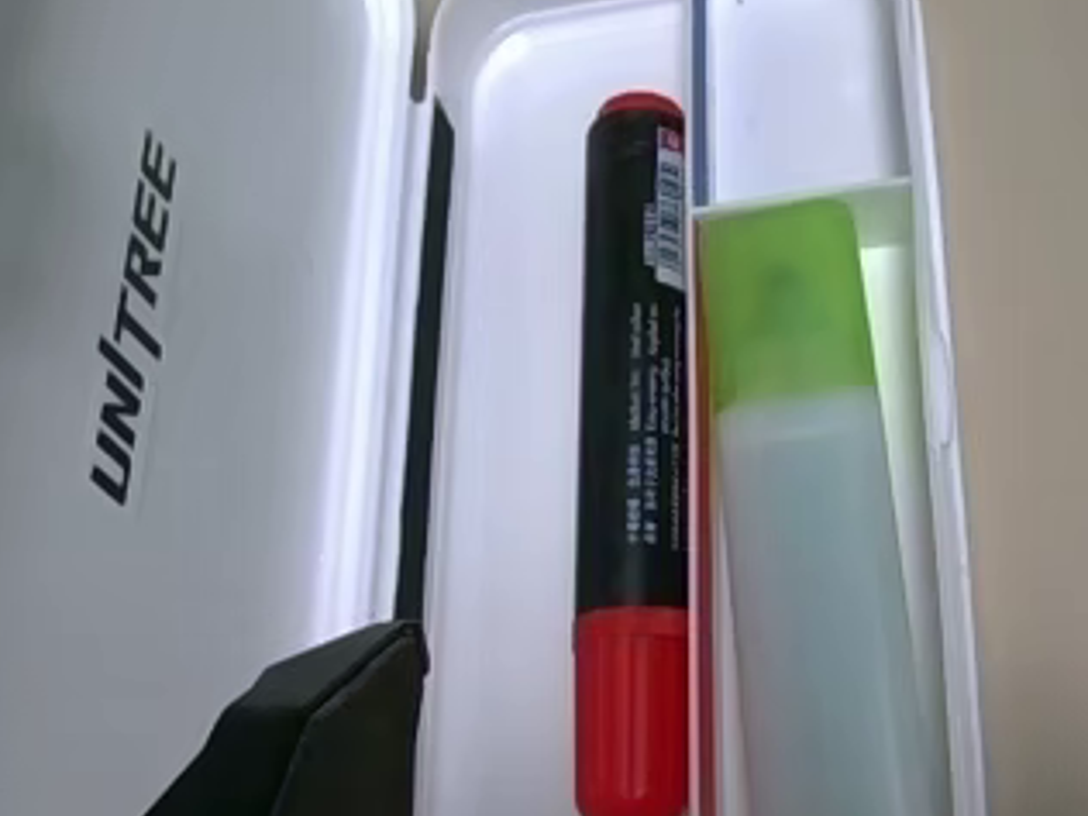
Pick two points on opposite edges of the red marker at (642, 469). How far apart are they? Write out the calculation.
True span ≈ 1.6 cm
Edge pixels: (580, 469), (686, 469)
Span in the image = 686 - 580 = 106 px
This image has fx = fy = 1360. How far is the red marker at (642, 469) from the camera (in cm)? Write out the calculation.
Distance from the camera = focal length · true span / span in the image = 1360 · 1.6 / 106 = 20.5 cm
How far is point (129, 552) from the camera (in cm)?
16.9
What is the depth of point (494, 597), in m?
0.21
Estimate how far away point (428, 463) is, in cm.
22.2
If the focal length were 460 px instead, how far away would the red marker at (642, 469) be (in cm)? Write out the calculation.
Distance from the camera = focal length · true span / span in the image = 460 · 1.6 / 106 = 6.9 cm
